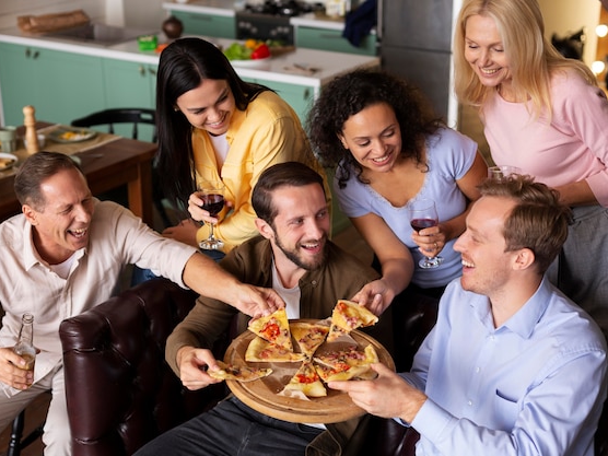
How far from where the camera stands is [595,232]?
2.72m

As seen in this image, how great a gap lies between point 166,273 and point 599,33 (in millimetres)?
7373

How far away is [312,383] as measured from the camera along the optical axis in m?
2.22

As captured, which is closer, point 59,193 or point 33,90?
point 59,193

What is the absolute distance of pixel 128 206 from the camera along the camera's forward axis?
4438mm

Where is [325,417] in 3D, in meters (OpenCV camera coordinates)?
(0.05, 0.46, 2.11)

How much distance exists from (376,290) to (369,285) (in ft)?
0.08

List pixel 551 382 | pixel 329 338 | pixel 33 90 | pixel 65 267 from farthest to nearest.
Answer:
1. pixel 33 90
2. pixel 65 267
3. pixel 329 338
4. pixel 551 382

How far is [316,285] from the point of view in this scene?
2.62 meters

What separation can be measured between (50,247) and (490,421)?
1.51m

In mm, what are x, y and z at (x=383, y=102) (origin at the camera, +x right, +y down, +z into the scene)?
(245, -389, 2664)

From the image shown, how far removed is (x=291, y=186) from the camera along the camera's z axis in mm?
2541

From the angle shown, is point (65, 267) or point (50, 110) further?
point (50, 110)

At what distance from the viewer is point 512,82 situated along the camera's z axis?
265cm

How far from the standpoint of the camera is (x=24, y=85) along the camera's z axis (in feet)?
20.8

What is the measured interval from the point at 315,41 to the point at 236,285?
4.50m

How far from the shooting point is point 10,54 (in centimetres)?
628

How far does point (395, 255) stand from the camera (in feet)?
9.02

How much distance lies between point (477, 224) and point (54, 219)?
1.34 metres

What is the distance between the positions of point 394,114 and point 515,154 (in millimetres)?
421

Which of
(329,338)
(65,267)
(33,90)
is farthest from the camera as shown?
(33,90)

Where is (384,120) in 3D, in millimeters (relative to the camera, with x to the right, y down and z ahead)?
(245, -327, 2631)
